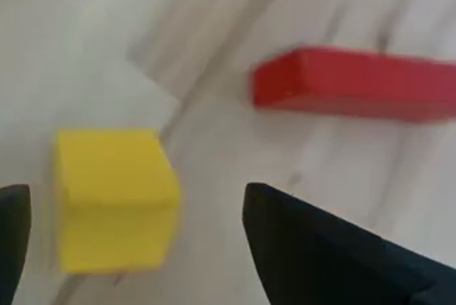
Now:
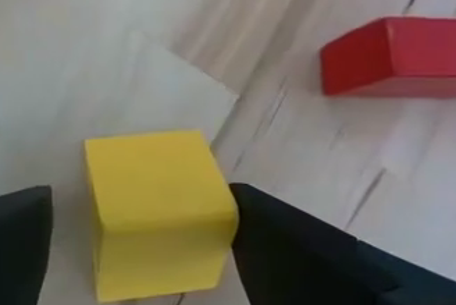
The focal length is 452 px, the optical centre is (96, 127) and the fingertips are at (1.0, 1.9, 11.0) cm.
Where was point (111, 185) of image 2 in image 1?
[80, 171]
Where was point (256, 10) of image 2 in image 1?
[198, 36]
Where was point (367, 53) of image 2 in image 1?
[289, 74]
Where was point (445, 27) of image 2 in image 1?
[352, 57]
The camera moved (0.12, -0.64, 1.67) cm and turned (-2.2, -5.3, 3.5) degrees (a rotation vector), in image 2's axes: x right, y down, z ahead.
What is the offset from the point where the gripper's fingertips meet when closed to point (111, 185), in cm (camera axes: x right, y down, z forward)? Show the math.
Same point in image 1: (80, 171)
Lens distortion: small
Corrected for the turn = (80, 171) rotated by (2.2, 5.3, -3.5) degrees = (124, 153)
Parallax in y = 153 - 185 = -32 px
Pixels from centre = 153 - 127 = 26 px
Depth = (focal length · move down - pixels from centre · move ahead) / parallax = (452 · (-0.64) - 26 · 1.67) / (-32) = (-289.28 - 43.42) / (-32) = -332.7 / (-32) = 10.4 cm
Right of the camera = (x - centre x) · depth / focal length = (111 - 96) · 10.4 / 452 = 0.3 cm
Down from the camera = (y - centre y) · depth / focal length = (185 - 127) · 10.4 / 452 = 1.3 cm
Offset = (right, down, depth) - fingertips = (0.3, 1.3, 10.4) - (1.0, 1.9, 11.0) = (-0.7, -0.6, -0.6) cm
Between the fingers? yes
